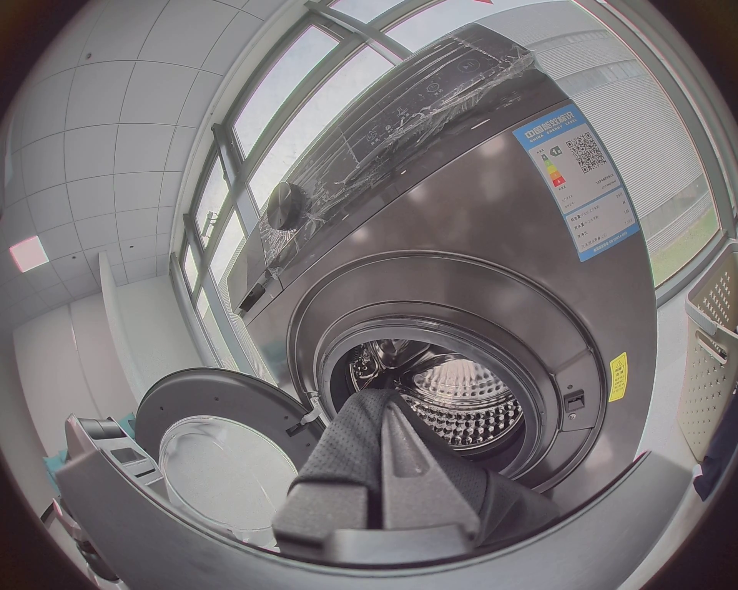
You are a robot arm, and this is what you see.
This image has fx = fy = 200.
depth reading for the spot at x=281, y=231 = 237 millimeters
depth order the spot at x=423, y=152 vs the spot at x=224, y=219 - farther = the spot at x=224, y=219
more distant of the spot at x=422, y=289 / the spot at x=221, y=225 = the spot at x=221, y=225
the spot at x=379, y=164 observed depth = 154 millimeters
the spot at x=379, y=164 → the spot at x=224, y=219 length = 2257 millimeters
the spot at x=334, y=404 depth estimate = 313 millimeters
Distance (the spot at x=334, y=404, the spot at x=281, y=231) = 285 millimeters
